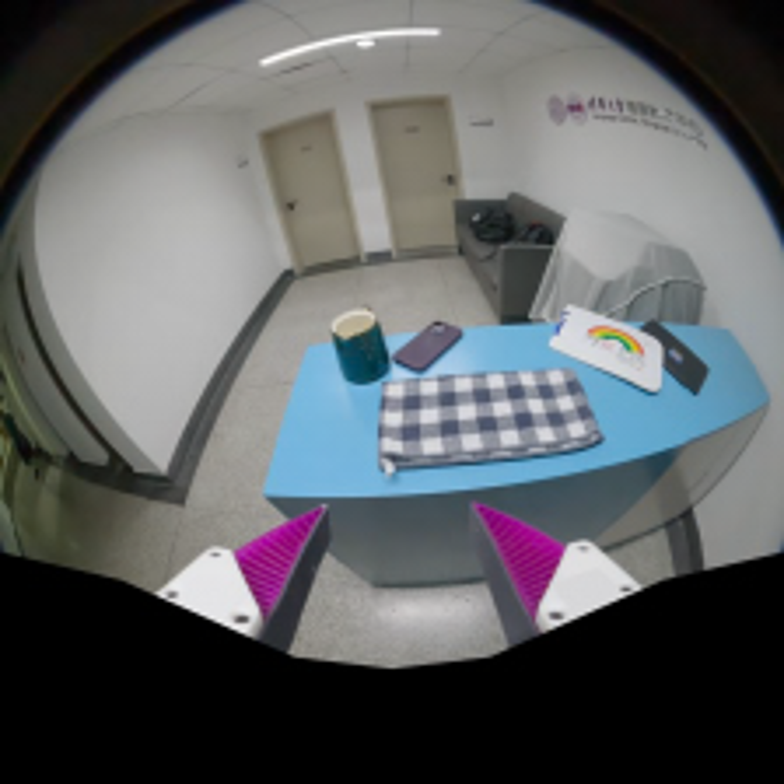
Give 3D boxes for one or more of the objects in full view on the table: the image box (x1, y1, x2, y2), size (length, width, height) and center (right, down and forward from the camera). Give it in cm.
1. checkered cloth: [378, 368, 602, 472]; [37.5, 18.3, 1.9]; [16.6, 3.9, 49.9] cm

